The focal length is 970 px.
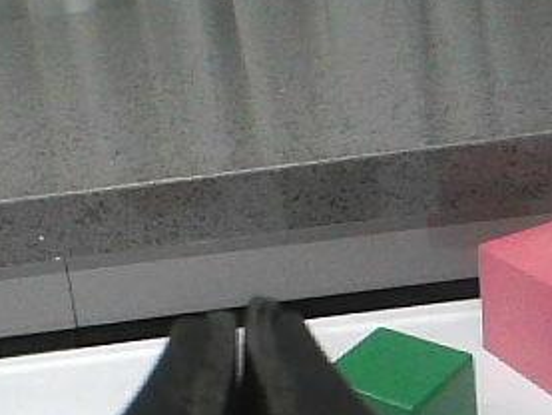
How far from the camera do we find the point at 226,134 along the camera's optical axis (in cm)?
60.7

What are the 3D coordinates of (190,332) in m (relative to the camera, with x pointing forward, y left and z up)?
(0.116, 0.010, -0.015)

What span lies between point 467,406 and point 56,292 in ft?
0.83

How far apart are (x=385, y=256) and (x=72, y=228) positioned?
179 millimetres

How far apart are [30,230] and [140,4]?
0.65m

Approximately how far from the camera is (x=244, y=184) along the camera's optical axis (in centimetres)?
54.0

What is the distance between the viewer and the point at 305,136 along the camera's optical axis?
0.58m

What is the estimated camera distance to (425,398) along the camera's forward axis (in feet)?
1.33

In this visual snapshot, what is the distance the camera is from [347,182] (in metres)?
0.54

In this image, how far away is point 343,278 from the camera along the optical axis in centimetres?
57.2

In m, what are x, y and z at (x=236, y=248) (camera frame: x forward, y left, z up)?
(0.559, 0.023, -0.023)

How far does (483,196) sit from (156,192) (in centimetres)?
18.2

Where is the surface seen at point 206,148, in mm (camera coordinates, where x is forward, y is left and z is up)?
(581, 42, 35)

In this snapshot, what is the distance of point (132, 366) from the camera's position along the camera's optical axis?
550mm

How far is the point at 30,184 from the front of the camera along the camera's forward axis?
55.9cm

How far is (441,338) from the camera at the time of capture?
1.790 ft

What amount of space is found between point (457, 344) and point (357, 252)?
0.245 ft

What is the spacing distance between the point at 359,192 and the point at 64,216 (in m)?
0.17
